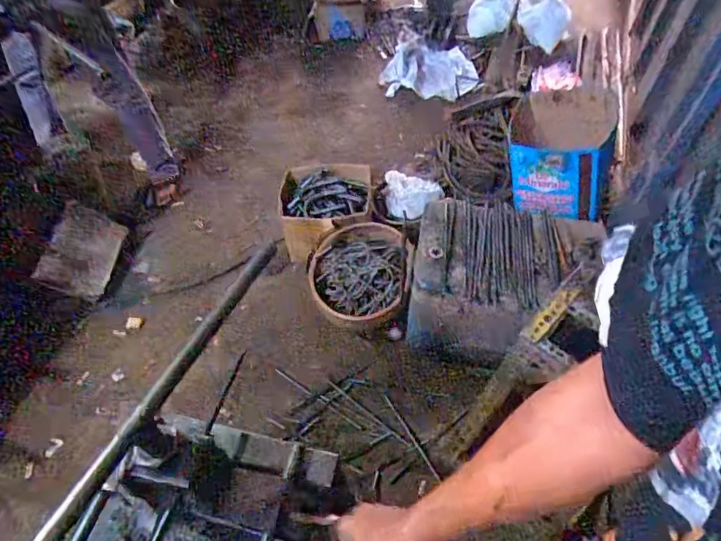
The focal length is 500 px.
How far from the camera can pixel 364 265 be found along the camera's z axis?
1.487m

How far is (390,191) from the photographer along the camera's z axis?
5.591ft

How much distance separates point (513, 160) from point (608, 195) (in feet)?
1.377

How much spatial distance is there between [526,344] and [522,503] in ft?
1.893

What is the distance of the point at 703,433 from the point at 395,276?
124.4 cm

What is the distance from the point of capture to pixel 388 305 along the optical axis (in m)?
1.481

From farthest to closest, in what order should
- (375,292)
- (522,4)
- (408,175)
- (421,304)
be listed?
(522,4)
(408,175)
(375,292)
(421,304)

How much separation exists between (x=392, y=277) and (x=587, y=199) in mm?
750

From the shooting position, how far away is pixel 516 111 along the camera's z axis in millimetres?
1885

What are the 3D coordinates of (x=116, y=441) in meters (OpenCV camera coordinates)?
(-0.225, 0.158, 0.464)

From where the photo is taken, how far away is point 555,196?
166.4 centimetres

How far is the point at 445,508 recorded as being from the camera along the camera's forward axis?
44.4cm

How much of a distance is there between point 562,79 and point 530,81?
0.478 feet

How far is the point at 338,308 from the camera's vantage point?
57.81 inches

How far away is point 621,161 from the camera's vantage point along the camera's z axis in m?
1.787

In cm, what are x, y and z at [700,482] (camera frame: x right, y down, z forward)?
(17.4, 10.8, 25.6)

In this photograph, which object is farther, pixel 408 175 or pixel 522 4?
pixel 522 4

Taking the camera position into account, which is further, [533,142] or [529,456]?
[533,142]

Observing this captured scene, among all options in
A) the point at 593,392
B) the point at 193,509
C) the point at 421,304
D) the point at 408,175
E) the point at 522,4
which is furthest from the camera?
the point at 522,4

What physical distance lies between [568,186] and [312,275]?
0.902m

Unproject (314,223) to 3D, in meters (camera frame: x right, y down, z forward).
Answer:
(-0.143, -0.147, 1.565)

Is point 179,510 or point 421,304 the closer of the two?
point 179,510

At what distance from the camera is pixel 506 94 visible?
1.943 metres
